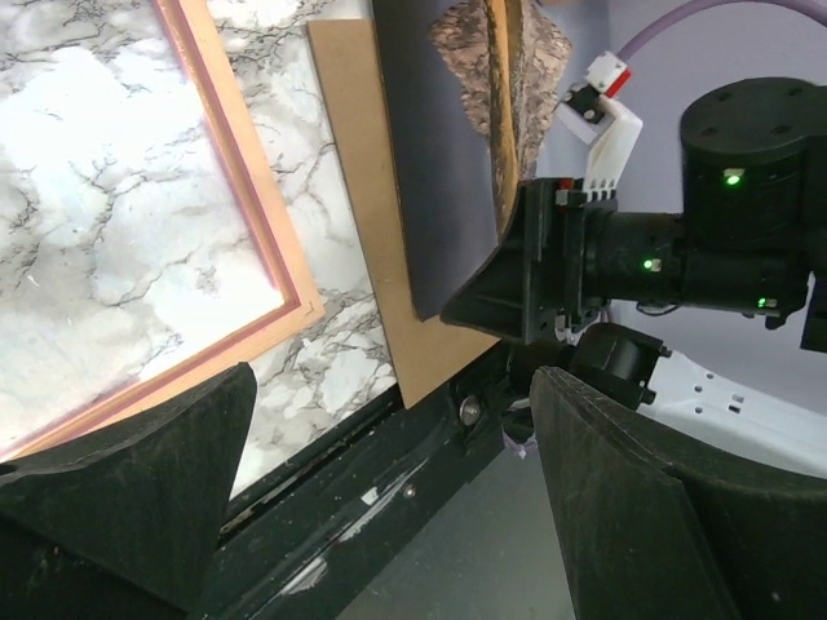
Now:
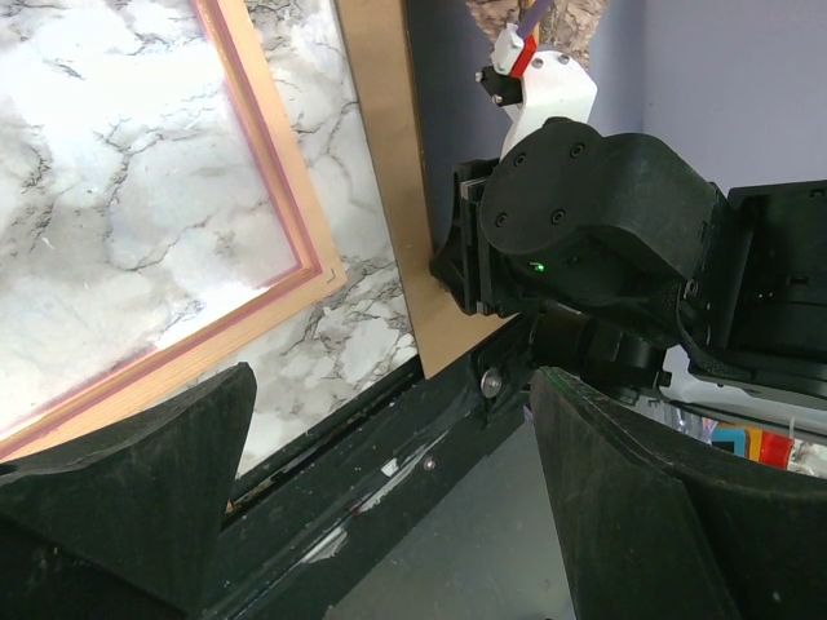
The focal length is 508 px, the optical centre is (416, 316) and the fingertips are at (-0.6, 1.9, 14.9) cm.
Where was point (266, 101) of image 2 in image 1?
[246, 143]
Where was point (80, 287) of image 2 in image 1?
[63, 322]
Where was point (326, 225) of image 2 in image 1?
[304, 259]
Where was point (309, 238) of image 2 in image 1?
[288, 272]
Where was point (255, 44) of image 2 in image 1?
[236, 91]
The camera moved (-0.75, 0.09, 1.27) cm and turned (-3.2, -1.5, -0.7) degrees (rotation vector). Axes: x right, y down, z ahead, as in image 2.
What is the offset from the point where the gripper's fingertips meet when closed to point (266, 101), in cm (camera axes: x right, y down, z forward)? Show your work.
In image 1: (246, 143)
Lens distortion: small, but the shift is too small to rely on once the turn is undone
Estimated depth ~ 28.3 cm
Right of the camera = (x - centre x) * depth / focal length = (266 - 416) * 28.3 / 508 = -8.4 cm
Down from the camera = (y - centre y) * depth / focal length = (101 - 316) * 28.3 / 508 = -12.0 cm
Offset = (right, down, depth) - fingertips = (-8.4, -12.0, 28.3) - (-0.6, 1.9, 14.9) = (-7.8, -13.9, 13.4) cm
Would the fingertips close on that exact spot? no
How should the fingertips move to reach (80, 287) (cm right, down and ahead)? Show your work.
In image 1: (63, 322)
Lens distortion: small
With the camera's turn undone = (63, 322) rotated by (3.2, 1.5, 0.7) degrees = (82, 290)
Shift in y = 290 - 287 = 3 px, too small to triangulate
Estimated depth ~ 25.1 cm
Right of the camera ~ -16.8 cm
Down from the camera ~ -1.4 cm
Offset = (right, down, depth) - fingertips = (-16.8, -1.4, 25.1) - (-0.6, 1.9, 14.9) = (-16.2, -3.3, 10.2) cm
Would the fingertips close on that exact spot? no
